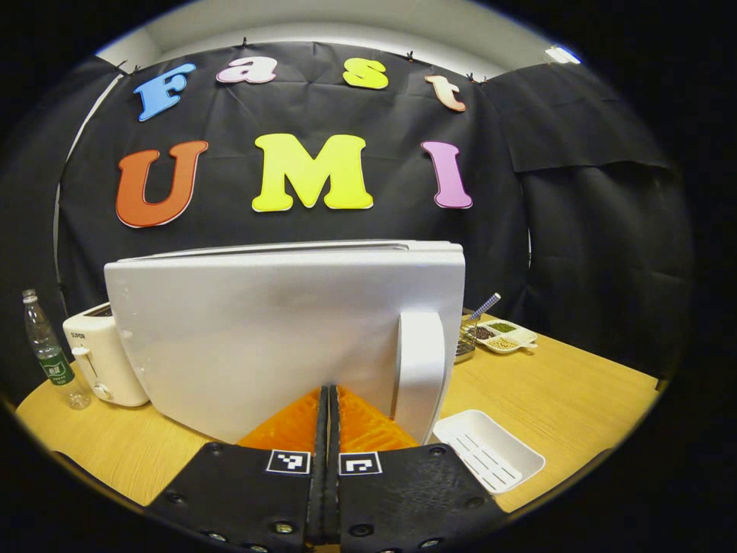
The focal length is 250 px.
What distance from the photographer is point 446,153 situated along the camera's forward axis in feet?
2.38

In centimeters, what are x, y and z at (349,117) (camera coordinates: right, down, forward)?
(-4.0, -59.1, 64.2)

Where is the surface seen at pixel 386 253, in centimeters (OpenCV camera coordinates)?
(0.9, -1.3, 12.2)

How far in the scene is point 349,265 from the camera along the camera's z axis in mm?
119

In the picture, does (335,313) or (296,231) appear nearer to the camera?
(335,313)

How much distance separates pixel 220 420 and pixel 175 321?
11.4 centimetres

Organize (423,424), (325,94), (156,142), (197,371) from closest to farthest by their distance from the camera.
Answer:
(423,424) < (197,371) < (156,142) < (325,94)

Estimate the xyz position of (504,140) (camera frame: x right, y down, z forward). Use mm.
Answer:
(643, -686, 820)

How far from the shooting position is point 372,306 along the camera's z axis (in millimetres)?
124

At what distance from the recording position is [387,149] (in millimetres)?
680

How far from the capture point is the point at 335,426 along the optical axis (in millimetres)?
92

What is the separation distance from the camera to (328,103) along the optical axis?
0.61 m

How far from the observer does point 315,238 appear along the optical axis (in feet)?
2.10

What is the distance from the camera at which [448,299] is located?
125 mm

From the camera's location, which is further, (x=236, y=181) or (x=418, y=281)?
(x=236, y=181)

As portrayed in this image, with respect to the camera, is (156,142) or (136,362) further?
(156,142)

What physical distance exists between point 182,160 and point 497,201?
106.4 cm

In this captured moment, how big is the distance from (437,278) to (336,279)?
51 millimetres

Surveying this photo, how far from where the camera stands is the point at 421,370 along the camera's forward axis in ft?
0.35

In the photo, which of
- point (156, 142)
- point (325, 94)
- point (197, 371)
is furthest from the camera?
point (325, 94)

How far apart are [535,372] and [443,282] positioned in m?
0.39

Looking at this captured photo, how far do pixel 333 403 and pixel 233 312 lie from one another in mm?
82

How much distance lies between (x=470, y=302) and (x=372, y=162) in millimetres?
605
